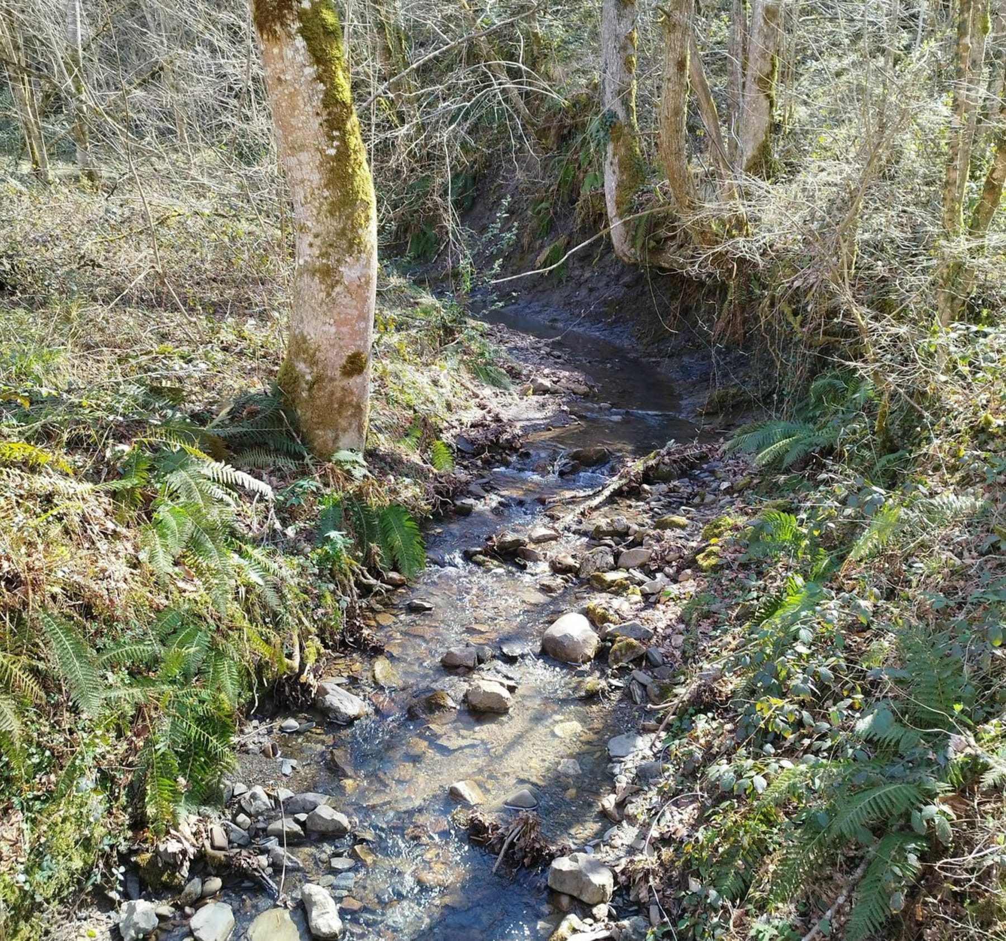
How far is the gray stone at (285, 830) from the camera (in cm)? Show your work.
Opposite edges: (265, 833), (302, 829)
Real size ~ 18.8 cm
Size in the image = sqrt((302 - 265)**2 + (833 - 829)**2) = 37 px
Focal length ~ 740 px
Distance = focal length * real size / size in the image = 740 * 18.8 / 37 = 376.0 cm
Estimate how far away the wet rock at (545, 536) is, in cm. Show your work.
Opposite edges: (527, 538), (559, 534)
Real size ~ 29.8 cm
Size in the image = sqrt((559 - 527)**2 + (538 - 534)**2) = 32 px
Distance = focal length * real size / size in the image = 740 * 29.8 / 32 = 689.1 cm
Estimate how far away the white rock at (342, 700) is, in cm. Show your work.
Opposite edges: (317, 686), (367, 713)
Real size ~ 36.0 cm
Size in the image = sqrt((367 - 317)**2 + (713 - 686)**2) = 57 px
Distance = focal length * real size / size in the image = 740 * 36.0 / 57 = 467.4 cm
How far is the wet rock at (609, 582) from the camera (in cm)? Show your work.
Opposite edges: (589, 581), (630, 581)
Real size ~ 33.0 cm
Size in the image = 630 - 589 = 41 px
Distance = focal length * real size / size in the image = 740 * 33.0 / 41 = 595.6 cm
